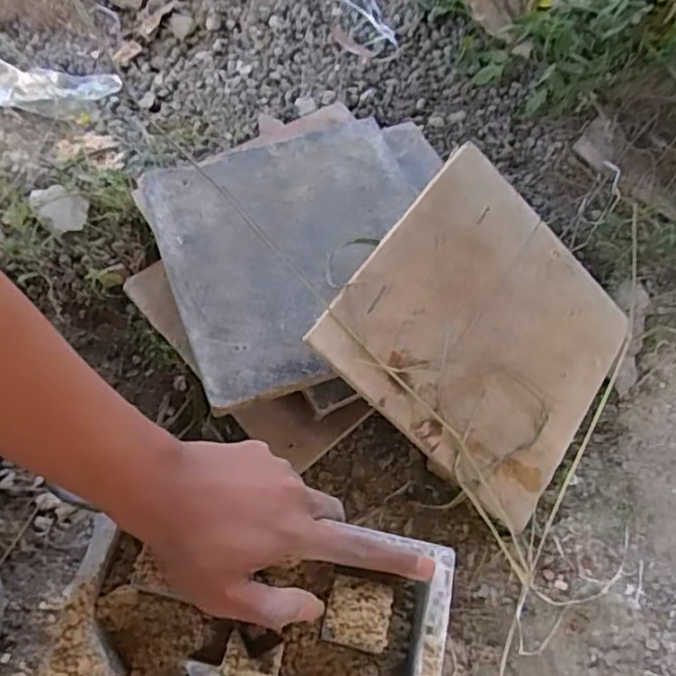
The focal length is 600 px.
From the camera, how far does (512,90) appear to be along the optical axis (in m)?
0.73

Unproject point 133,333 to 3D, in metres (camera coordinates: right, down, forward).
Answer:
(-0.199, -0.004, 0.586)

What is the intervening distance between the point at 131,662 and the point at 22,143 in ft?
1.79

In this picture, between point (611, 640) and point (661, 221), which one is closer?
point (611, 640)

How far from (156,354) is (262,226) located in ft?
0.52

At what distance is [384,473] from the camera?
0.54m

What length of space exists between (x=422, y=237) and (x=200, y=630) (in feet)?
1.11

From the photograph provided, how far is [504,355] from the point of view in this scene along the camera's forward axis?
529 millimetres

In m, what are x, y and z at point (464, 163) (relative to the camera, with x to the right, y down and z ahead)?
(0.112, -0.155, 0.533)

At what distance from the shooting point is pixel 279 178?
1.913 ft

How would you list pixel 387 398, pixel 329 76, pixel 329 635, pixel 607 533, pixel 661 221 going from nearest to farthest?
pixel 329 635
pixel 387 398
pixel 607 533
pixel 661 221
pixel 329 76

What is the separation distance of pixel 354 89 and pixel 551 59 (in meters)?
0.24

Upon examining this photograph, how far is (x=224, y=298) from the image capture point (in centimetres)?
52.1

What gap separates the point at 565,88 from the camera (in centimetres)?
71.7

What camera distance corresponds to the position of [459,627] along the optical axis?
0.49m

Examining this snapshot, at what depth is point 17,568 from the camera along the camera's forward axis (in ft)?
1.63

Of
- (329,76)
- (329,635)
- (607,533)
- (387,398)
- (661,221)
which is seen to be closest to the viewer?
(329,635)

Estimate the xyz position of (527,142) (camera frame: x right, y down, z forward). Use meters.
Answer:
(0.226, -0.233, 0.718)

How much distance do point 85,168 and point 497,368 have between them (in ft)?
1.56

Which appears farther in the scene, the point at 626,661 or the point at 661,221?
the point at 661,221

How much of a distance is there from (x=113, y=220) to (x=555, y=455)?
48.0cm

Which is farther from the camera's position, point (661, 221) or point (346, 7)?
point (346, 7)

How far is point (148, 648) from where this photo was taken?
0.38 meters
